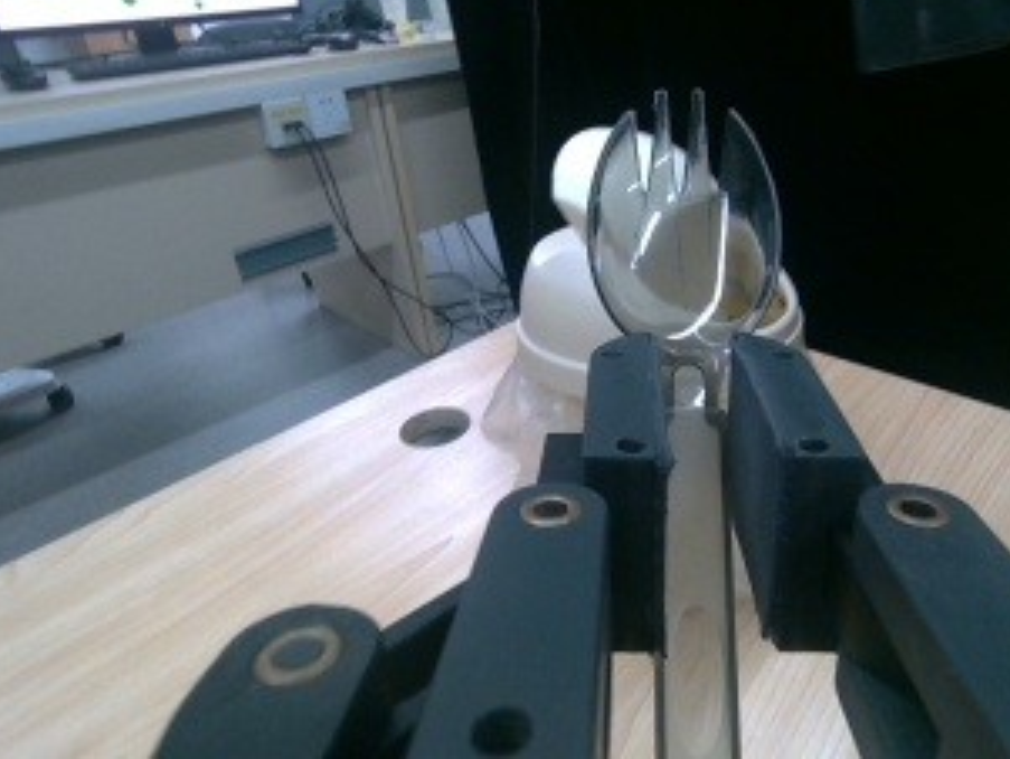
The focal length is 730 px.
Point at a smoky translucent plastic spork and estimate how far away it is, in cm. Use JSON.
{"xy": [682, 226], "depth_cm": 14.6}
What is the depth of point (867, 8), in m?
0.198
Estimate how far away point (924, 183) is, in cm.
91.8
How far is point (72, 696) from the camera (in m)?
0.336
